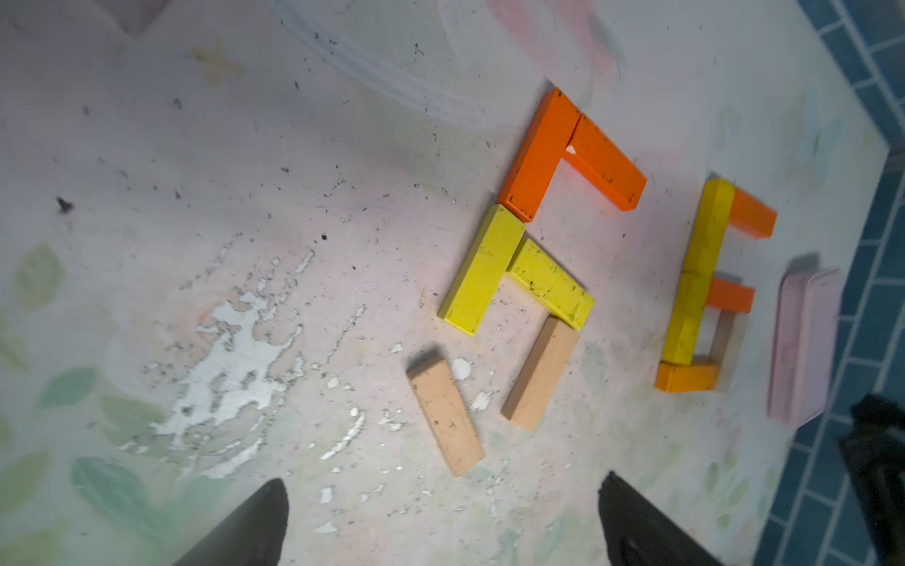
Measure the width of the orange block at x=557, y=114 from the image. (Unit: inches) Around 1.2 inches across.
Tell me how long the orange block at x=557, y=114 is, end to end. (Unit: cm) Roughly 9.3 centimetres at its longest.
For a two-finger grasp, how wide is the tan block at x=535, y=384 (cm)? Something like 3.5 centimetres.
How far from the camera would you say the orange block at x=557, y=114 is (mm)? I'd estimate 237 millimetres.
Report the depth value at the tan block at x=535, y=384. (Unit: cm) I'd say 26.6 centimetres.
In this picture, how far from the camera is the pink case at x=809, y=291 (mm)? Close to 398 millimetres.
